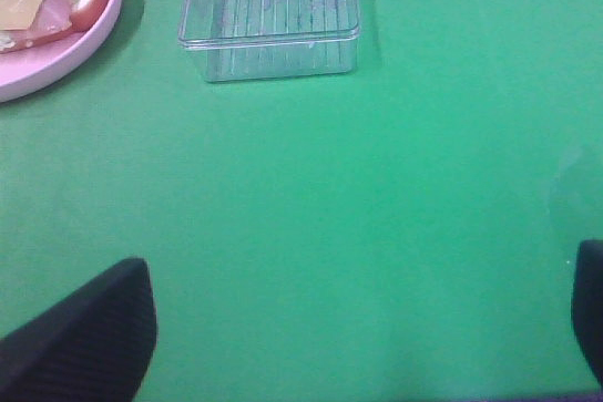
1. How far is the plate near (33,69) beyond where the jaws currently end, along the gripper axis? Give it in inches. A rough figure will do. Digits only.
13
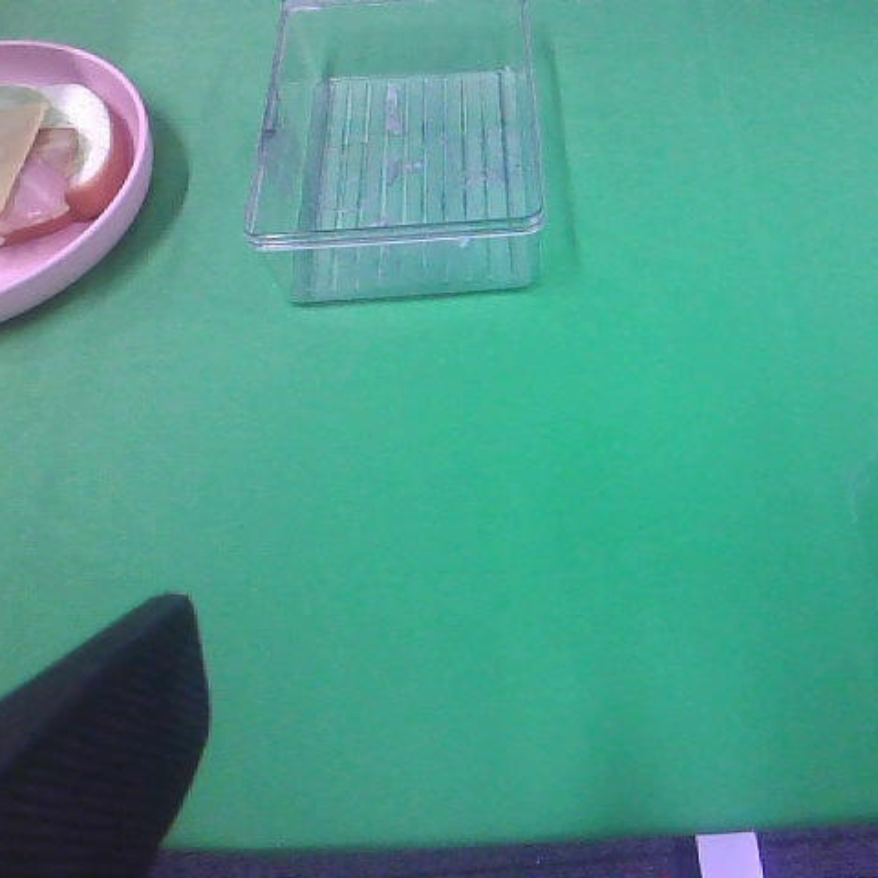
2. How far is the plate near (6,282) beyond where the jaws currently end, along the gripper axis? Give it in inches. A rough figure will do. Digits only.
13
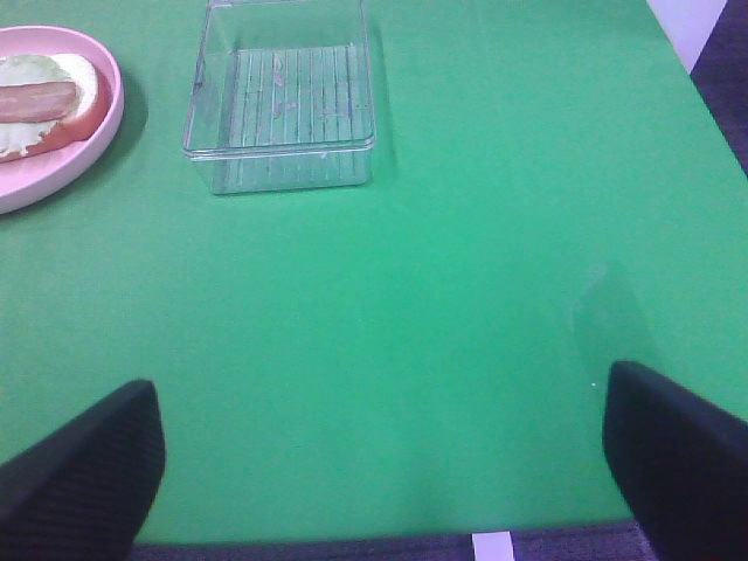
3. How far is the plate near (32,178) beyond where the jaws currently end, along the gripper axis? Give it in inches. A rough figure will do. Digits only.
13
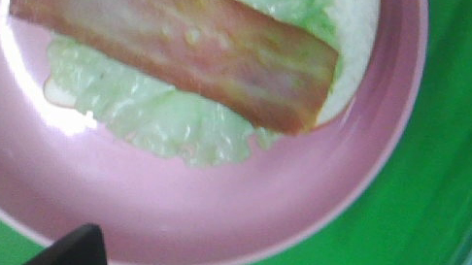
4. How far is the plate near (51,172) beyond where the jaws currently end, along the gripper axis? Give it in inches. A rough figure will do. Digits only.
4
